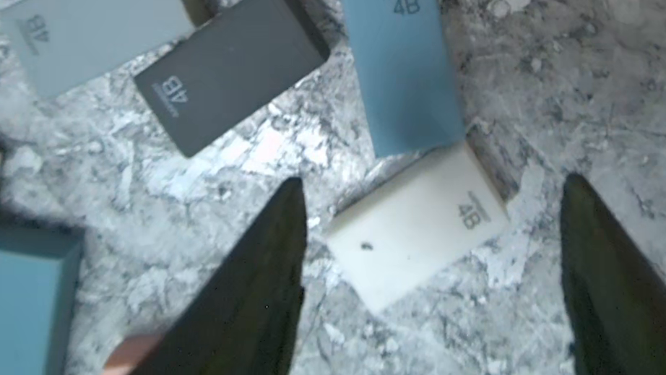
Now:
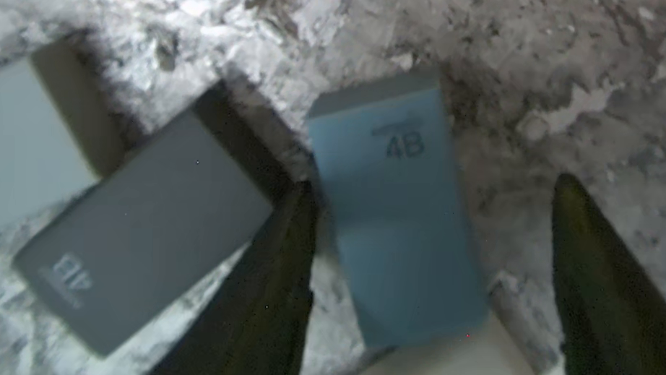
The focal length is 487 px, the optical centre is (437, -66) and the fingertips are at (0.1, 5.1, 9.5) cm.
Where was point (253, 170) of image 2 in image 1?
[305, 26]
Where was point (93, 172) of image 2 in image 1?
[192, 22]
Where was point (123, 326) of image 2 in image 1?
[206, 137]
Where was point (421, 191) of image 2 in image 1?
[417, 41]
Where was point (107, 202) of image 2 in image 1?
[201, 43]
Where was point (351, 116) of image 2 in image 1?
out of view
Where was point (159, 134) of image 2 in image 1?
[233, 6]
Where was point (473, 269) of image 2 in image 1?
[456, 108]
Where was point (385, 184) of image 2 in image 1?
[392, 38]
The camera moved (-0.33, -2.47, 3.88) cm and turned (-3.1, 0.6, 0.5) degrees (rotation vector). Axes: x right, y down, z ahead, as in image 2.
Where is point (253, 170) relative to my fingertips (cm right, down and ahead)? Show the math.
Match in image 1: (305, 26)
Lens distortion: small
Corrected for the turn = (305, 26) rotated by (3.1, -0.6, -0.5) degrees = (301, 0)
Parallax in y = 0 - 170 = -170 px
Pixels from centre = 0 - (-66) = 66 px
Depth = (focal length × move down - pixels from centre × move ahead) / parallax = (487 × (-2.47) - 66 × 3.88) / (-170) = (-1202.89 - 256.08) / (-170) = -1458.97 / (-170) = 8.6 cm
Right of the camera ≈ -3.2 cm
Down from the camera ≈ 3.9 cm
Offset = (right, down, depth) - fingertips = (-3.2, 3.9, 8.6) - (0.1, 5.1, 9.5) = (-3.3, -1.2, -0.9) cm
Would closing now pinch that exact spot? maybe
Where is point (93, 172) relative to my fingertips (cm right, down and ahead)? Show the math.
Match in image 1: (192, 22)
Lens distortion: small
Corrected for the turn = (192, 22) rotated by (3.1, -0.6, -0.5) degrees = (188, -2)
Parallax in y = -2 - 172 = -174 px
Pixels from centre = -2 - (-66) = 64 px
Depth = (focal length × move down - pixels from centre × move ahead) / parallax = (487 × (-2.47) - 64 × 3.88) / (-174) = (-1202.89 - 248.32) / (-174) = -1451.21 / (-174) = 8.3 cm
Right of the camera ≈ -5.9 cm
Down from the camera ≈ 3.8 cm
Offset = (right, down, depth) - fingertips = (-5.9, 3.8, 8.3) - (0.1, 5.1, 9.5) = (-6.0, -1.3, -1.2) cm
Would closing now pinch that exact spot? no
